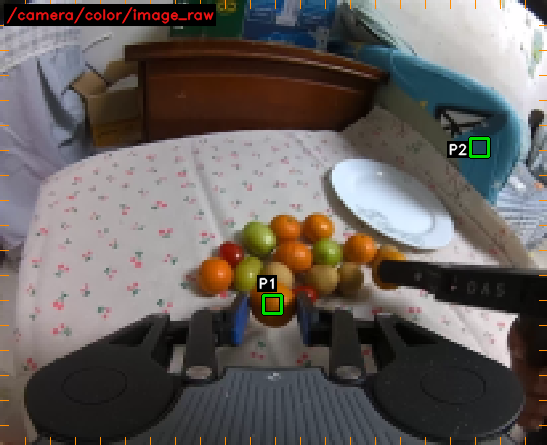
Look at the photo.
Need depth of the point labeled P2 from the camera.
27.2 centimeters.
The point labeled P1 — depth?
13.7 centimeters.
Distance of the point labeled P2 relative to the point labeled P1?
37.6 centimeters.
